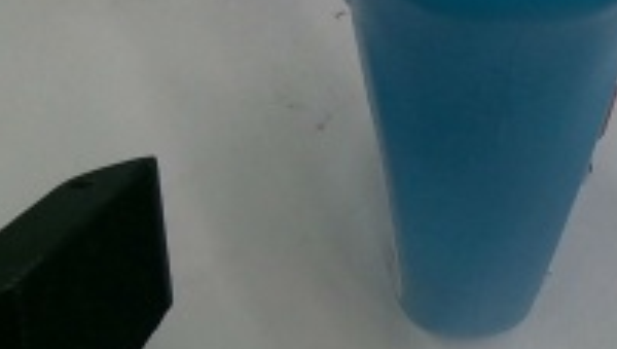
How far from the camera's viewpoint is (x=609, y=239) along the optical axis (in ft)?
0.69

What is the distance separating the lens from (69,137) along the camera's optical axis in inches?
10.43

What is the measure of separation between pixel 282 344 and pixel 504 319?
2.77 inches

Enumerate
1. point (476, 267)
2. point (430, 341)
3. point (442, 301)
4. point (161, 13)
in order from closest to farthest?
point (476, 267) < point (442, 301) < point (430, 341) < point (161, 13)

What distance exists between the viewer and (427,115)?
9.7 cm

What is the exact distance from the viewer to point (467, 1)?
73 millimetres

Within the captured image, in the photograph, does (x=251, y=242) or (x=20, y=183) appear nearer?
(x=251, y=242)

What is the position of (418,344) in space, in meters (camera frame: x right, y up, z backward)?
(0.035, -0.053, -0.207)

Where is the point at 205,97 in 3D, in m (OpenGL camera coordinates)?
(-0.038, 0.030, -0.263)

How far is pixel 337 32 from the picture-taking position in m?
0.27

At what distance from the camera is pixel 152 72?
27.2cm

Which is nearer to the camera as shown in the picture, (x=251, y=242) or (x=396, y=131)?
(x=396, y=131)

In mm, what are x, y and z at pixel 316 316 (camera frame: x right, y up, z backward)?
(3, -45, -217)

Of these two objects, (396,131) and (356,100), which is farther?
(356,100)

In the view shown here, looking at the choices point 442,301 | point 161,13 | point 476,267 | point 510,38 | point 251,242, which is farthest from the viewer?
point 161,13

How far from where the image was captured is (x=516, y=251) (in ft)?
0.46

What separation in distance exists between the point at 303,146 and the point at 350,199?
2.8 cm

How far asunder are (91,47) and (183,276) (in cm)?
11.0

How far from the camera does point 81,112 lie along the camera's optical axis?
0.883ft

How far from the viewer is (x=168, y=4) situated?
0.29 metres

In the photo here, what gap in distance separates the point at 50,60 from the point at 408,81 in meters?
0.23

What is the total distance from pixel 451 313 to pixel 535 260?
0.118 feet

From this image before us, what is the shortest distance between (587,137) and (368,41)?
43 mm
